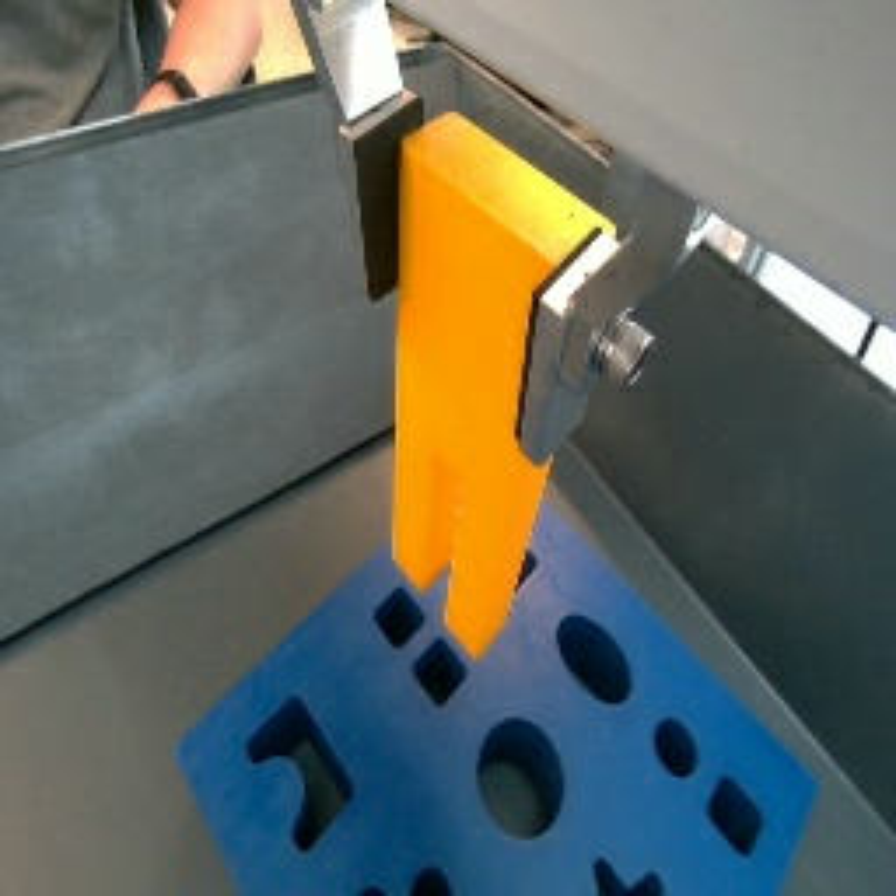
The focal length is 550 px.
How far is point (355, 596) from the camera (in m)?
0.310
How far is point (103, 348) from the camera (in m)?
0.353
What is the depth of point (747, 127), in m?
0.064
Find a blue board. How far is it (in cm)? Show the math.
Pixel: (589, 750)
Edges: (222, 701), (736, 701)
Size in pixels = 736 - 222 = 514 px
Real size ≈ 27.0 cm
Depth = focal length · real size / size in pixels = 550 · 27.0 / 514 = 28.9 cm
